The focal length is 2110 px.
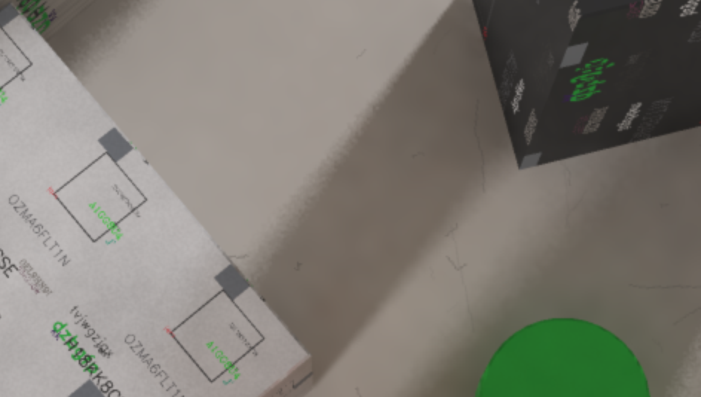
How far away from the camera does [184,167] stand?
65.5 cm

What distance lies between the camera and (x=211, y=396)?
569 millimetres

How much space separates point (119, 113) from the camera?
659mm

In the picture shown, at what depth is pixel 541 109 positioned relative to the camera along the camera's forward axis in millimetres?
588

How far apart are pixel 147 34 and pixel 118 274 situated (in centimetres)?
11.4

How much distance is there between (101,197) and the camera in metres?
0.581

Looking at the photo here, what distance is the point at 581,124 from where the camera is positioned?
2.018 ft

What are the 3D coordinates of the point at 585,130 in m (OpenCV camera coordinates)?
(0.070, -0.020, 0.624)

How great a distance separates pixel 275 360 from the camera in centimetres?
57.2

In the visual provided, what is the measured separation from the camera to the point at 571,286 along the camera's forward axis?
25.54 inches

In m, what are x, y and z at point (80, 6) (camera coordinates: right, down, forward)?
(-0.083, -0.059, 0.660)

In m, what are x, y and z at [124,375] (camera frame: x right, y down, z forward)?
(-0.061, 0.047, 0.570)

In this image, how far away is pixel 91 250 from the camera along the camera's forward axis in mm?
578
